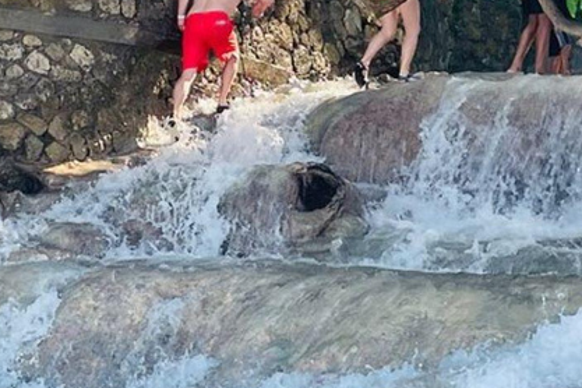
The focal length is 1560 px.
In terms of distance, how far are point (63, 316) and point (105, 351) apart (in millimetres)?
402

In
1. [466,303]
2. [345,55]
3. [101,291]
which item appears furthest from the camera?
[345,55]

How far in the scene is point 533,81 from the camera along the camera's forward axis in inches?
429

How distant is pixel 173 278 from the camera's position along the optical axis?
8198 millimetres

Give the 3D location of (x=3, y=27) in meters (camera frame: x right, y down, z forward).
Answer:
(-2.13, -1.24, 11.48)

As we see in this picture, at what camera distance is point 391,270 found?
7.75 m

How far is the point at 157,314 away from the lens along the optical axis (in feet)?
26.2

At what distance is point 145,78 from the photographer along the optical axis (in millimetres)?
12489

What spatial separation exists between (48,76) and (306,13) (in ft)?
10.2

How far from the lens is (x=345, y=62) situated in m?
14.4

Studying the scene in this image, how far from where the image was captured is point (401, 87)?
37.4 ft

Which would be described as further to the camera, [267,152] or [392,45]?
[392,45]

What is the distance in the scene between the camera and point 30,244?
968 cm

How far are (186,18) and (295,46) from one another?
1.68 metres

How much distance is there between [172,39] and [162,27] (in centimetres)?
13

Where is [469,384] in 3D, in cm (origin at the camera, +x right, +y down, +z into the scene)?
(67, 72, 592)

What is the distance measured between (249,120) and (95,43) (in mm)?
1353

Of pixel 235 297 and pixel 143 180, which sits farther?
pixel 143 180

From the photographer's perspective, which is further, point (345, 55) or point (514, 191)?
point (345, 55)

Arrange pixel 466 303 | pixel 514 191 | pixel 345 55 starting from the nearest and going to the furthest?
pixel 466 303 < pixel 514 191 < pixel 345 55

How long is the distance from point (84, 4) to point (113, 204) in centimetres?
215

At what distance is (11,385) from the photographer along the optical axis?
786 centimetres

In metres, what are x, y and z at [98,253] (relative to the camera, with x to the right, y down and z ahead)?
(-1.21, 0.37, 9.79)
